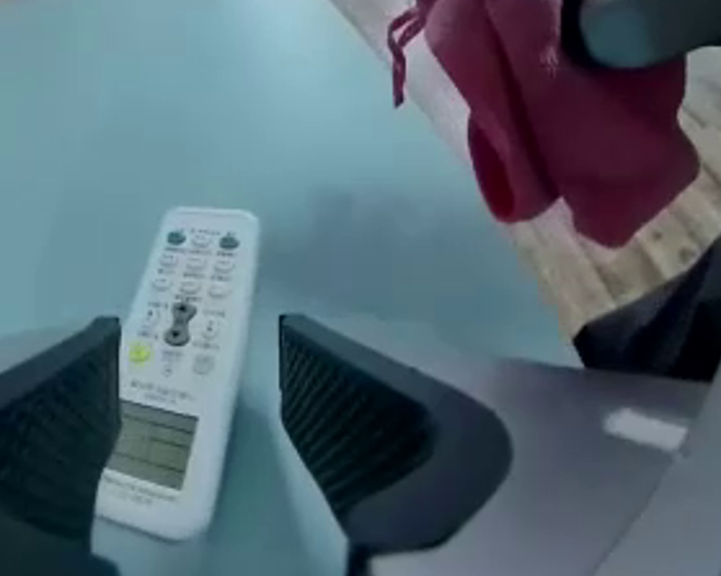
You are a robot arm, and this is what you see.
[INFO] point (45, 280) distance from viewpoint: 16.2 cm.
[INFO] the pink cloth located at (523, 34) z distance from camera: 8.6 cm.
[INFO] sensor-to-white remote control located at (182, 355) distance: 14.1 cm.
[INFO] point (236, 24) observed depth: 29.1 cm.
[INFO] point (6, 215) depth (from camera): 17.3 cm.
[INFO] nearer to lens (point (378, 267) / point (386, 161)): Point (378, 267).
